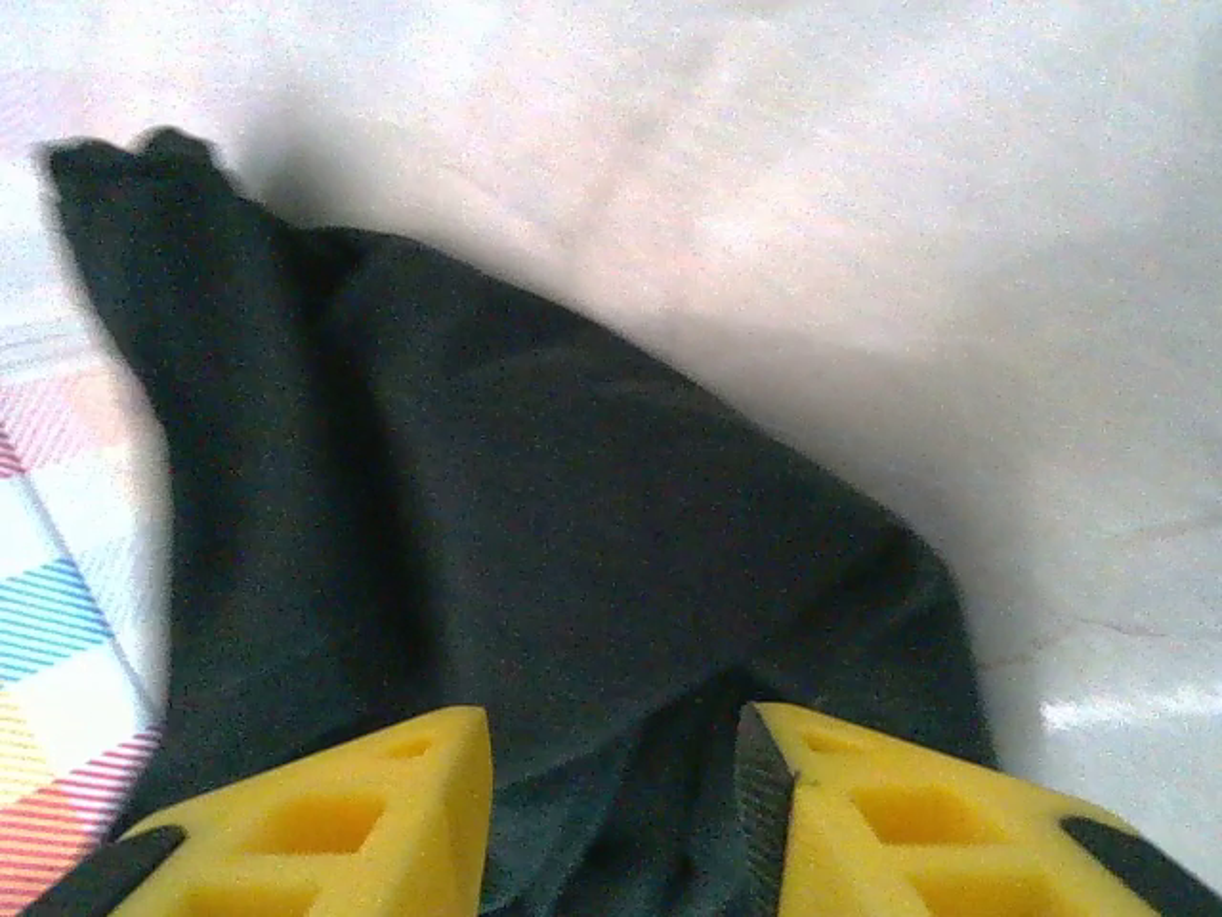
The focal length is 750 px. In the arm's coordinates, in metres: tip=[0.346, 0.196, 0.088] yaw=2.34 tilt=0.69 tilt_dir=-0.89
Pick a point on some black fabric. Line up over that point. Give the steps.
Black fabric: pixel (451, 497)
Spot straight below the gripper: (788, 584)
Error right in the picture ≈ -0.067 m
Error up in the picture ≈ 0.002 m
Picture right, in the arm's axes = (cos(yaw), sin(yaw)) = (cos(2.34), sin(2.34)) = (-0.696, 0.718)
Picture up, in the arm's axes = (-sin(yaw), cos(yaw)) = (-0.718, -0.696)
Move = error right * picture right + error up * picture up = -0.067 * (-0.696, 0.718) + 0.002 * (-0.718, -0.696) = (0.045, -0.049) m
Goal = tip + move = (0.346, 0.196) + (0.045, -0.049) = (0.391, 0.147) m
Distance to move = sqrt(0.045^2 + (-0.049)^2) = 0.067 m
Lined up already (within 0.02 m)? 0.067 >= 0.02, so no
